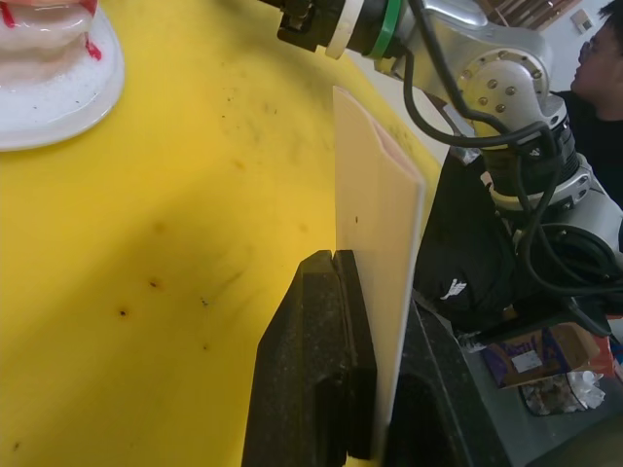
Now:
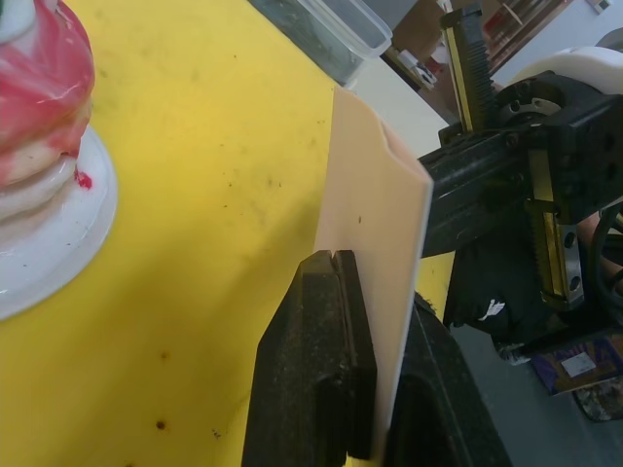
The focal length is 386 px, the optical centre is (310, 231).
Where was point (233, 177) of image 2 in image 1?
[232, 94]
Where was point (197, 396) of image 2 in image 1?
[189, 266]
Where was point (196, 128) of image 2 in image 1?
[199, 43]
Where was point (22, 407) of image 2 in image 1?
[25, 235]
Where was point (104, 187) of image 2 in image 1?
[112, 64]
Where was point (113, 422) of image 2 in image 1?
[110, 268]
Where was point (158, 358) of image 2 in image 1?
[154, 226]
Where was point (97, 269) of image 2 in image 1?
[100, 139]
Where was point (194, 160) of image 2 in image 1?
[196, 69]
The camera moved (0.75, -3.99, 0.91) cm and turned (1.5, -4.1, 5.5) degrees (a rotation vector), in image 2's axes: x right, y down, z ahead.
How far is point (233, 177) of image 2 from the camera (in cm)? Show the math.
Same point in image 1: (232, 94)
Lens distortion: small
Corrected for the turn = (232, 94) rotated by (-1.5, 4.1, -5.5) degrees = (249, 114)
Shift in y = 114 - 177 = -63 px
Pixels from centre = 114 - 231 = -117 px
Depth = (focal length * move down - pixels from centre * move ahead) / shift = (386 * (-3.99) - (-117) * 0.91) / (-63) = (-1540.14 - (-106.47)) / (-63) = -1433.67 / (-63) = 22.8 cm
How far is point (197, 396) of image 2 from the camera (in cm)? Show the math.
Same point in image 1: (189, 266)
Lens distortion: small
Corrected for the turn = (189, 266) rotated by (-1.5, 4.1, -5.5) degrees = (223, 285)
Shift in y = 285 - 396 = -111 px
Pixels from centre = 285 - 231 = 54 px
Depth = (focal length * move down - pixels from centre * move ahead) / shift = (386 * (-3.99) - 54 * 0.91) / (-111) = (-1540.14 - 49.14) / (-111) = -1589.28 / (-111) = 14.3 cm
